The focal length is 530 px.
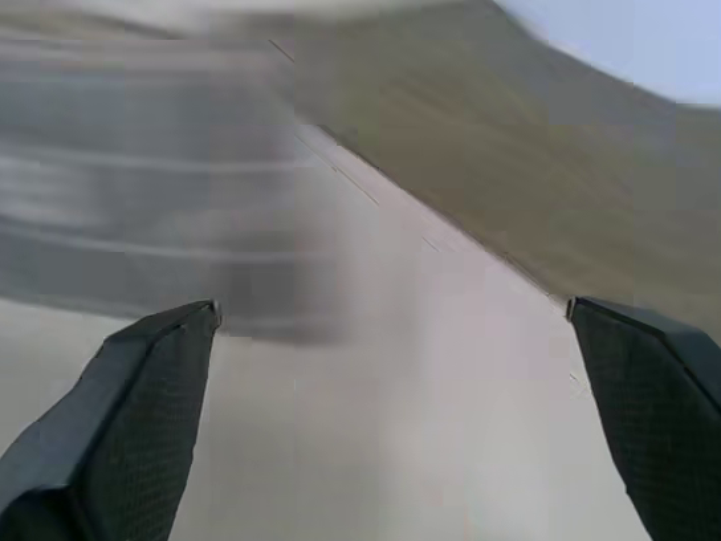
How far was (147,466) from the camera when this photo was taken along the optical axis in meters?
0.070

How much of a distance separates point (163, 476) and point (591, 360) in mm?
74

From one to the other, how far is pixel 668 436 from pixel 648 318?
18 mm

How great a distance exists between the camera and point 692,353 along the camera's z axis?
0.070 meters

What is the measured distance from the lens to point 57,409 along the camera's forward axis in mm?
64

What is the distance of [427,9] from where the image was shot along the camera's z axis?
794 mm

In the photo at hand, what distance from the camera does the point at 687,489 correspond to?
6.6 cm

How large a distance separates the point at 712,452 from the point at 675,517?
0.50 inches

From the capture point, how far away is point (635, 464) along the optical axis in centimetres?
7.8

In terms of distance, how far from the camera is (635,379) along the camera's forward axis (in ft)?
0.256

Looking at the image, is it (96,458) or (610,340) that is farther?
(610,340)

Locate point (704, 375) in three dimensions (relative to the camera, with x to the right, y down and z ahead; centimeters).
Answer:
(4.5, 1.4, 6.6)

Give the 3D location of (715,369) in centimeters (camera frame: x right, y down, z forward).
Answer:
(4.7, 1.3, 6.7)

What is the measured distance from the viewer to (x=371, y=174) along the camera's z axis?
0.401 meters

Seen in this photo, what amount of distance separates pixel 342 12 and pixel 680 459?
0.810 meters

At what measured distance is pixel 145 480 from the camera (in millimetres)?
69

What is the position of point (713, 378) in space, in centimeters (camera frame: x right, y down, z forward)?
(4.6, 1.4, 6.6)

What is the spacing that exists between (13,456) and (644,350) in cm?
8.3
